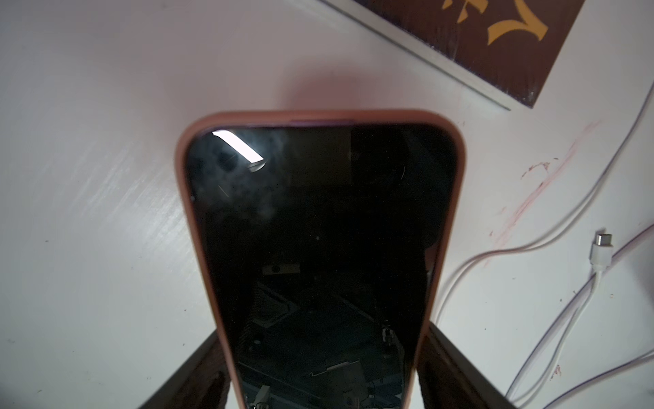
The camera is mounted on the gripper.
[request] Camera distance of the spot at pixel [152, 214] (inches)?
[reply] Around 4.6 in.
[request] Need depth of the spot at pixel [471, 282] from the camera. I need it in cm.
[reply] About 16.1 cm from the camera.
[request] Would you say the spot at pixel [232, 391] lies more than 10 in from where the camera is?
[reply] nope
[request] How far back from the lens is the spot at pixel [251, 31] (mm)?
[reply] 104 mm or so.
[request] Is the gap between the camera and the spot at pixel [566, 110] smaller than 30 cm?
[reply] yep
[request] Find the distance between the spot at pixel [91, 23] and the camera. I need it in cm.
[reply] Looks like 9.4 cm.
